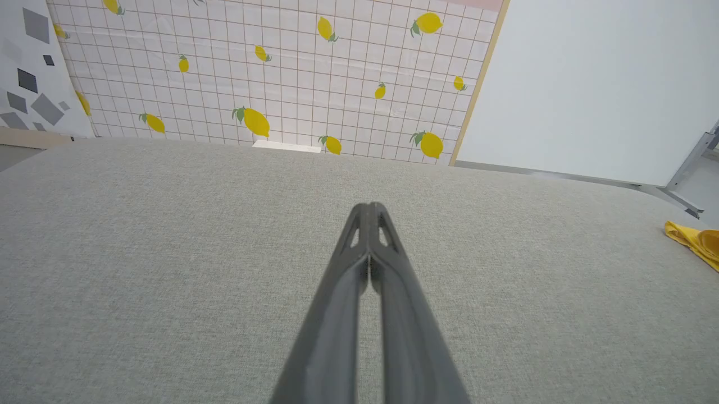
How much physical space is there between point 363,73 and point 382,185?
0.580 meters

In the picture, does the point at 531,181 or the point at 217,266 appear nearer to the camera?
the point at 217,266

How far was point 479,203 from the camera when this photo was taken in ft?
1.154

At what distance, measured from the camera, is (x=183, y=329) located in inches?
7.10

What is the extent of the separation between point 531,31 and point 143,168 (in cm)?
114.7

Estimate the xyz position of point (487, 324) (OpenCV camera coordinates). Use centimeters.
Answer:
(10.1, 10.3, 21.0)

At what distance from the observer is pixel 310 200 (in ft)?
1.025

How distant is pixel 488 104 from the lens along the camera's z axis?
3.423 ft

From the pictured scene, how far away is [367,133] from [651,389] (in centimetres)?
84.1

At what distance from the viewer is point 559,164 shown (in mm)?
1189

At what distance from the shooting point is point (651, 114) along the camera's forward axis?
1058 mm

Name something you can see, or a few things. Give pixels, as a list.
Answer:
- garment (696,240)

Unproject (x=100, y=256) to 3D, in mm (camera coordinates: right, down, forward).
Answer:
(-212, 53, 219)

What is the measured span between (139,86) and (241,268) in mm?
945

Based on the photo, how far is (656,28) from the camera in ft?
2.909

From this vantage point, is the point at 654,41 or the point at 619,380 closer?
the point at 619,380

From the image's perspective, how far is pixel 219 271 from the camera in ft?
0.722

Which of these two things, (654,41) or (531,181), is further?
(654,41)
